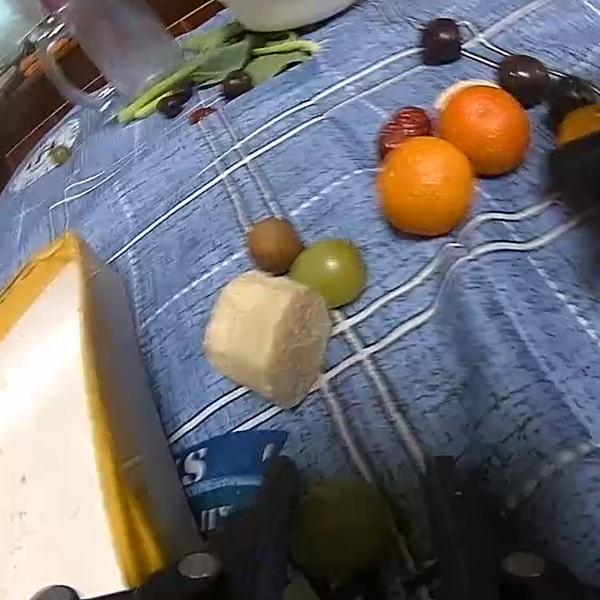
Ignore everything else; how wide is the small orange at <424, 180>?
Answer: Roughly 3.3 cm.
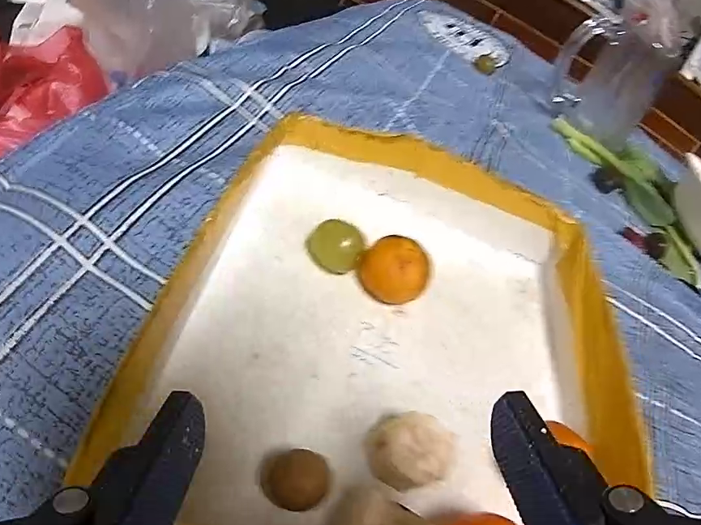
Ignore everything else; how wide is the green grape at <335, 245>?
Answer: Roughly 2.4 cm.
